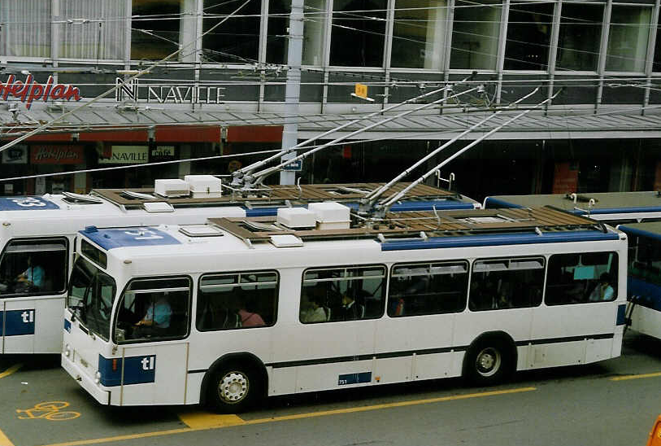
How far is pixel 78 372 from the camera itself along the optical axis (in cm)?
1266

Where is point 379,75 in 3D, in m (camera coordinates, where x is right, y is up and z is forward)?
(1.24, 3.76, 25.84)

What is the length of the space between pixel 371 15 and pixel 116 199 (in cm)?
1230

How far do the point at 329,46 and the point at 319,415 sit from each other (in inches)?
541

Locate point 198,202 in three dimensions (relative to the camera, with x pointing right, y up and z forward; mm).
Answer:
(-1962, 309, 15081)

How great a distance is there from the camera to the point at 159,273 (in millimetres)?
12052

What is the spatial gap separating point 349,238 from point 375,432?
2578 mm

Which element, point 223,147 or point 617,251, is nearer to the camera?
point 617,251

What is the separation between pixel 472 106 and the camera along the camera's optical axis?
53.6ft

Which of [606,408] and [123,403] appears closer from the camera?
[123,403]

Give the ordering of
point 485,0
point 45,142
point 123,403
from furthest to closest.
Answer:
point 485,0 → point 45,142 → point 123,403

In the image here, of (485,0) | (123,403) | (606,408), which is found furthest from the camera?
(485,0)

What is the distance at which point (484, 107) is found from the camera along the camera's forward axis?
17671 millimetres

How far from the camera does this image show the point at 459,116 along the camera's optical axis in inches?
1084

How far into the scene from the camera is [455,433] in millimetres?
12664

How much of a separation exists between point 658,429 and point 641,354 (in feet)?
30.3

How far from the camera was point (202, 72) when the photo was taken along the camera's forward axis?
23542 mm

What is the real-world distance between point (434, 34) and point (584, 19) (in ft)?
15.7

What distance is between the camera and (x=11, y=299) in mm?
13744

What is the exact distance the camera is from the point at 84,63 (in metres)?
22.4

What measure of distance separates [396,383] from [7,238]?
5.77 metres

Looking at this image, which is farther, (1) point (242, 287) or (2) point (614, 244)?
(2) point (614, 244)

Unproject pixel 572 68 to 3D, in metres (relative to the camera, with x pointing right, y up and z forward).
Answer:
(6.81, 4.33, 28.54)
